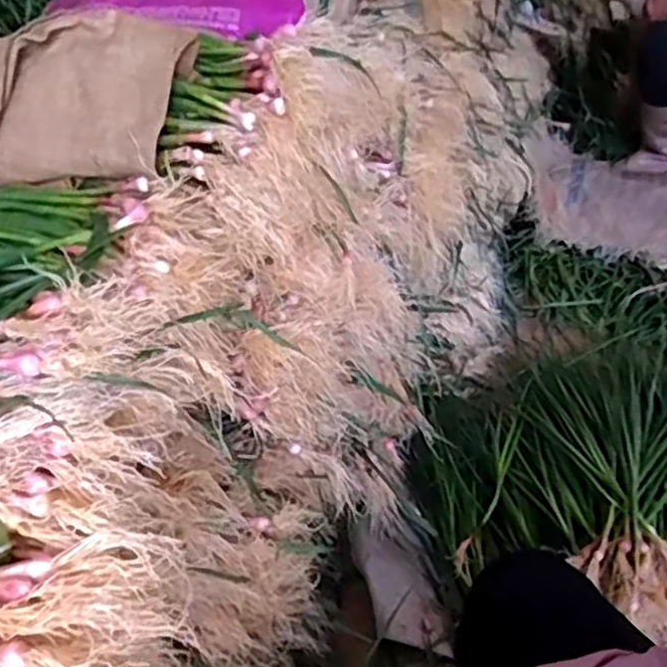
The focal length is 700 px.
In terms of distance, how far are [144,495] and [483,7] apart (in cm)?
132.5

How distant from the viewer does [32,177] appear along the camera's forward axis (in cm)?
76.8

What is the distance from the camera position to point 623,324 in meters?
1.47

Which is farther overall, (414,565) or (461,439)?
(461,439)

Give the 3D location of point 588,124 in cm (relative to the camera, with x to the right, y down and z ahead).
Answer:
(75.9, -61.8, 207.4)

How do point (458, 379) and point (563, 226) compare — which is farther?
point (563, 226)

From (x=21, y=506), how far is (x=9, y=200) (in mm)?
332

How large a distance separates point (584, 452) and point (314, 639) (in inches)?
16.90

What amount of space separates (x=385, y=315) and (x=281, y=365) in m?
0.19

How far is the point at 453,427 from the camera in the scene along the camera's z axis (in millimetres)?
1144

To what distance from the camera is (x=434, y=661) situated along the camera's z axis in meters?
0.88

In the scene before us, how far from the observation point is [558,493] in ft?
3.02

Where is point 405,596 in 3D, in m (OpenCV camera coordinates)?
(0.100, 0.364, 0.942)

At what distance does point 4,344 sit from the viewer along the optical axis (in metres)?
0.54

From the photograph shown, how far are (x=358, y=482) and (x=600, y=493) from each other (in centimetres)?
32.0

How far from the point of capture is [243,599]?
664 mm

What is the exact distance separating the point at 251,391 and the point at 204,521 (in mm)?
129

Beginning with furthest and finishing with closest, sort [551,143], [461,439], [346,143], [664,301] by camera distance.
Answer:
[551,143] → [664,301] → [461,439] → [346,143]

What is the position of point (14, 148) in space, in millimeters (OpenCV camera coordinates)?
(-322, -186, 785)

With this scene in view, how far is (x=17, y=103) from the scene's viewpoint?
2.593 ft

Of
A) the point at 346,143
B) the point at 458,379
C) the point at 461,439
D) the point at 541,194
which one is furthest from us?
the point at 541,194

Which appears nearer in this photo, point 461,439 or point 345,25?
point 345,25

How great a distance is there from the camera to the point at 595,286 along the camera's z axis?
4.960 feet
